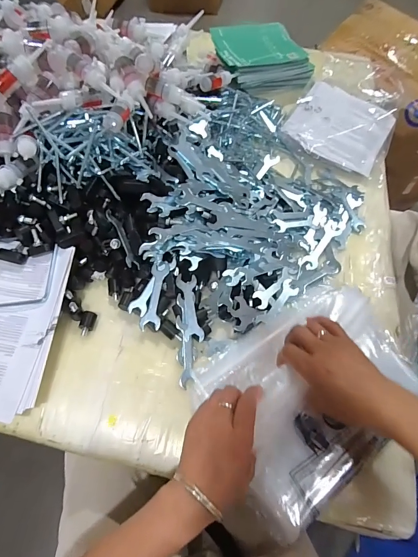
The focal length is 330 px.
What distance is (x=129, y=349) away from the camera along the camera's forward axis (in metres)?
0.445

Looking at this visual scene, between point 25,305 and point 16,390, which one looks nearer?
point 16,390

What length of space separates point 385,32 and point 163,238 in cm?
179.9

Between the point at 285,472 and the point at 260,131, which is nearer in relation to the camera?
the point at 285,472

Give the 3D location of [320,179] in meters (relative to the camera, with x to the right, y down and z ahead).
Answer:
(0.212, -0.190, 0.624)

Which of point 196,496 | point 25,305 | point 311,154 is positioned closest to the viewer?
point 196,496

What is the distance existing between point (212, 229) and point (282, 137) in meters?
0.290

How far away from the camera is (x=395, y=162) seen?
4.277 feet

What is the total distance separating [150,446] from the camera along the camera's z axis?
1.303ft

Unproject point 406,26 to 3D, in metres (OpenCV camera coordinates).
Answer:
(0.938, -1.199, 1.547)

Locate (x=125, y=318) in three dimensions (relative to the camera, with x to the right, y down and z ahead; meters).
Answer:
(-0.119, 0.057, 0.465)

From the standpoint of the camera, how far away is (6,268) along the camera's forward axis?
471 millimetres

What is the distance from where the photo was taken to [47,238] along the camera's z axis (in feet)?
1.549

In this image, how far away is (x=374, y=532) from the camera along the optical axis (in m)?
0.386

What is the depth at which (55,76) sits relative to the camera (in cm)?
46.2

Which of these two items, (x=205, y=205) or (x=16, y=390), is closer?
(x=16, y=390)

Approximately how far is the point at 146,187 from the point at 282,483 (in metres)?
0.414

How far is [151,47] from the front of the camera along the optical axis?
56.1 centimetres

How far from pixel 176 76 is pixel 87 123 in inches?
6.54

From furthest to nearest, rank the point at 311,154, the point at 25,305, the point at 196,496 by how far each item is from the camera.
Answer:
the point at 311,154 → the point at 25,305 → the point at 196,496

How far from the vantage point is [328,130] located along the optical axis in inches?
25.64

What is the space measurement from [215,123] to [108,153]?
260 millimetres

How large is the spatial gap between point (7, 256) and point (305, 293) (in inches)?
17.35
